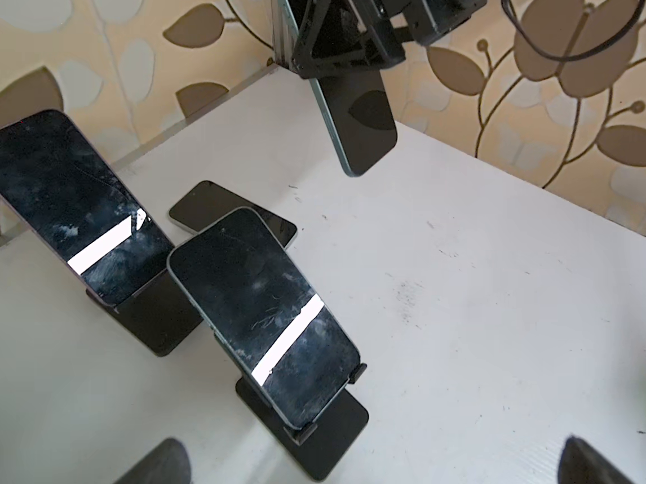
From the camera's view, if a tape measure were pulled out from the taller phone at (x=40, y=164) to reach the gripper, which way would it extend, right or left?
Right
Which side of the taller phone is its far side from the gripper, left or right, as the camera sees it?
Left
